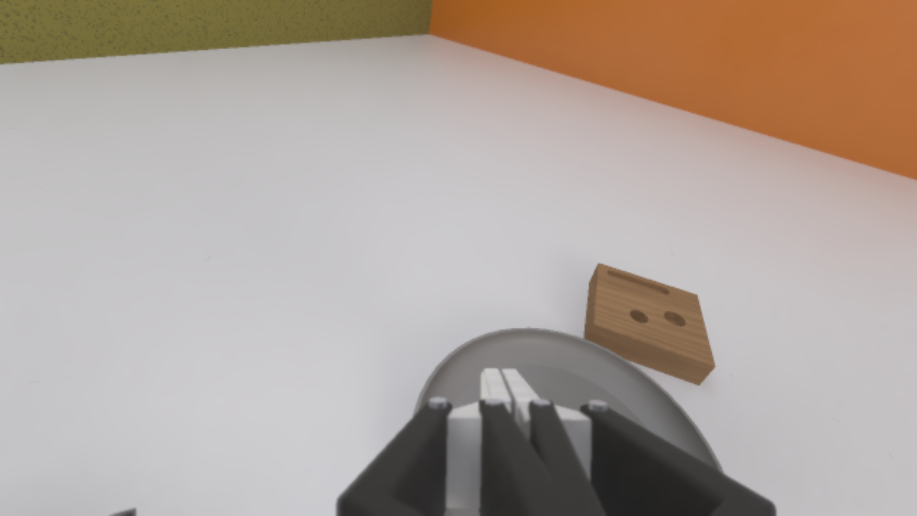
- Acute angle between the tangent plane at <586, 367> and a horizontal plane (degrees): 32 deg
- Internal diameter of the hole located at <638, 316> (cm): 1.1cm
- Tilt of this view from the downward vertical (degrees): 54 deg
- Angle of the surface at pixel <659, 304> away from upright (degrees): 89 deg
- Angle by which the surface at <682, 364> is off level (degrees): 89 deg
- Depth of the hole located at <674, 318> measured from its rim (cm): 0.6cm
